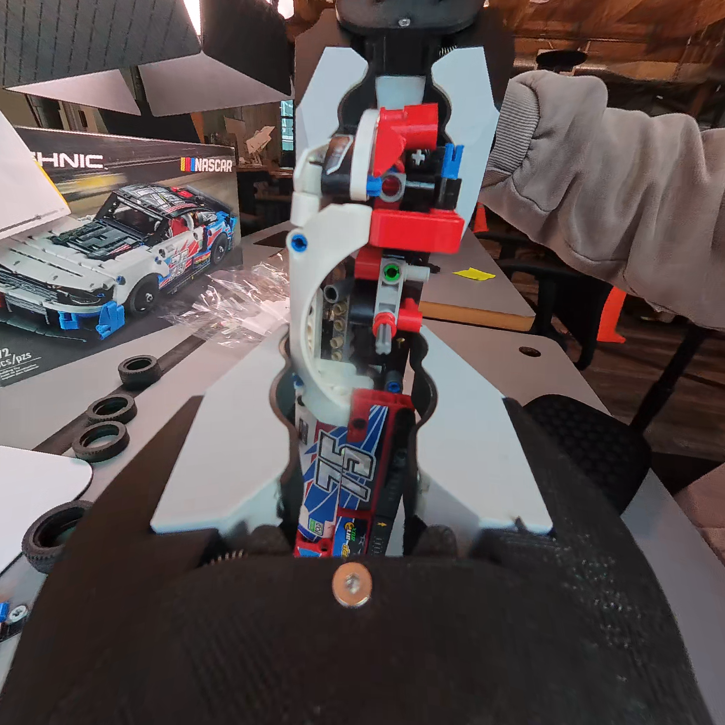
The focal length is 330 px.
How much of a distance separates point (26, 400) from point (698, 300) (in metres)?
0.662

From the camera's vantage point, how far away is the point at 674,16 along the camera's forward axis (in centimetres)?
452.0

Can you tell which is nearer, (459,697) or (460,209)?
(459,697)

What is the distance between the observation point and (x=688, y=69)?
457.4 centimetres

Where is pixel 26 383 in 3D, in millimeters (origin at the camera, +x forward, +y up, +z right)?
(384, -23, -399)

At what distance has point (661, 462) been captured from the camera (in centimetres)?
46.6

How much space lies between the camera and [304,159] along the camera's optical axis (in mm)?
92

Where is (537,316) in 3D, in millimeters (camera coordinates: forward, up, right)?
(1072, 152, 558)

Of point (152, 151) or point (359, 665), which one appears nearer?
point (359, 665)

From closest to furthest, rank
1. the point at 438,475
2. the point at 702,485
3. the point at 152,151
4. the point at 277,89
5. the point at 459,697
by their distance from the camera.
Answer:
the point at 459,697 → the point at 438,475 → the point at 702,485 → the point at 277,89 → the point at 152,151

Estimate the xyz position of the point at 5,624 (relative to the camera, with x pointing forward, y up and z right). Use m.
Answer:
(0.195, -0.155, -0.212)

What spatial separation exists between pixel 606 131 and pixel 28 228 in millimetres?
526

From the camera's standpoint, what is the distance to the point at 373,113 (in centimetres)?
9.3

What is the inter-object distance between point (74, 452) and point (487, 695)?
0.379 m

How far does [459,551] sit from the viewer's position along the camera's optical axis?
6.8 cm

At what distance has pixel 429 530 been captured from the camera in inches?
2.47

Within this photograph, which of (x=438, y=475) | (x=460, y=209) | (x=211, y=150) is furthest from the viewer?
(x=211, y=150)

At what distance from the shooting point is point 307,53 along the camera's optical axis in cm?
15.7

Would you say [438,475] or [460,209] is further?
[460,209]

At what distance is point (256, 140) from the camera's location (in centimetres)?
330.0

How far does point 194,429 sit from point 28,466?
0.334 metres

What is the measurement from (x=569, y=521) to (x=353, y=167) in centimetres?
9.7

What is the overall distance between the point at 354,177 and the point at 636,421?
943 mm
